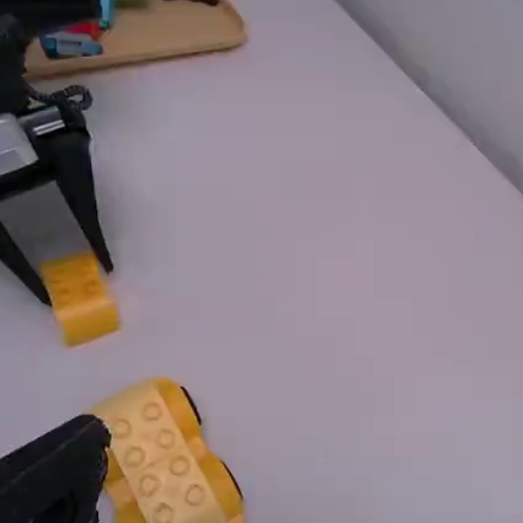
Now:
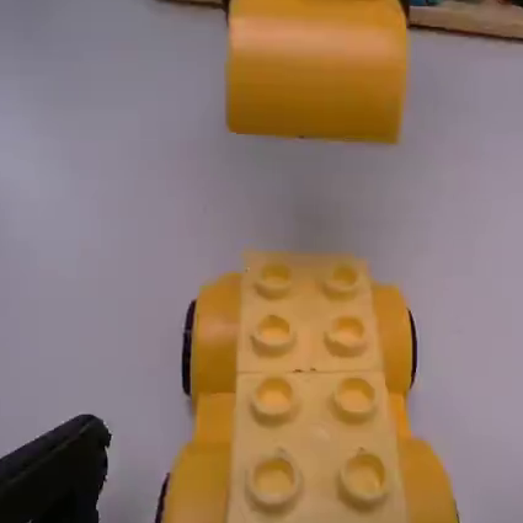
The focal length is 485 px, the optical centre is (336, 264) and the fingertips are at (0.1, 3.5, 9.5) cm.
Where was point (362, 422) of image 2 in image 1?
[185, 473]
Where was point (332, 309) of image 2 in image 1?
[153, 429]
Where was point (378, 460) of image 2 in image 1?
[197, 485]
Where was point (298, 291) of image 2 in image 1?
[133, 426]
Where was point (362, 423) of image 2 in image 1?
[186, 473]
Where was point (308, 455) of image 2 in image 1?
[170, 498]
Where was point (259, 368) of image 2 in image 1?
[135, 473]
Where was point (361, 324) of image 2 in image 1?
[168, 430]
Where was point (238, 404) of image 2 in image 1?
[134, 492]
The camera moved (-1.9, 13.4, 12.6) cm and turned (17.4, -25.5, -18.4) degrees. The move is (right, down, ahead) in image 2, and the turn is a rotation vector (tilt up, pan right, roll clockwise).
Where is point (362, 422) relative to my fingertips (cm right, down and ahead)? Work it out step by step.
In image 1: (185, 473)
Lens distortion: small
Without the rotation = (185, 473) rotated by (-17.4, 25.5, 18.4) degrees = (307, 621)
Disparity in y = 621 − 422 = 199 px
Pixels from centre = 621 − 264 = 357 px
Depth = (focal length × move down − pixels from centre × move ahead) ÷ disparity = (485 × 13.4 − 357 × 12.6) ÷ 199 = (6499 − 4498.2) ÷ 199 = 2000.8 ÷ 199 = 10.1 cm
Right of the camera = (x − centre x) × depth ÷ focal length = (362 − 336) × 10.1 ÷ 485 = 0.5 cm
Down from the camera = (y − centre y) × depth ÷ focal length = (422 − 264) × 10.1 ÷ 485 = 3.3 cm
From the fingertips = (right, down, depth) − fingertips = (0.5, 3.3, 10.1) − (0.1, 3.5, 9.5) = (0.4, -0.2, 0.6) cm
Between the fingers? maybe
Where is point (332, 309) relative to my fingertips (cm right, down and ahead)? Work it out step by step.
In image 1: (153, 429)
Lens distortion: small
Without the rotation = (153, 429) rotated by (-17.4, 25.5, 18.4) degrees = (297, 553)
Disparity in y = 553 − 309 = 244 px
Pixels from centre = 553 − 264 = 289 px
Depth = (focal length × move down − pixels from centre × move ahead) ÷ disparity = (485 × 13.4 − 289 × 12.6) ÷ 244 = (6499 − 3641.4) ÷ 244 = 2857.6 ÷ 244 = 11.7 cm
Right of the camera = (x − centre x) × depth ÷ focal length = (332 − 336) × 11.7 ÷ 485 = -0.1 cm
Down from the camera = (y − centre y) × depth ÷ focal length = (309 − 264) × 11.7 ÷ 485 = 1.1 cm
From the fingertips = (right, down, depth) − fingertips = (-0.1, 1.1, 11.7) − (0.1, 3.5, 9.5) = (-0.2, -2.4, 2.2) cm
Between the fingers? no
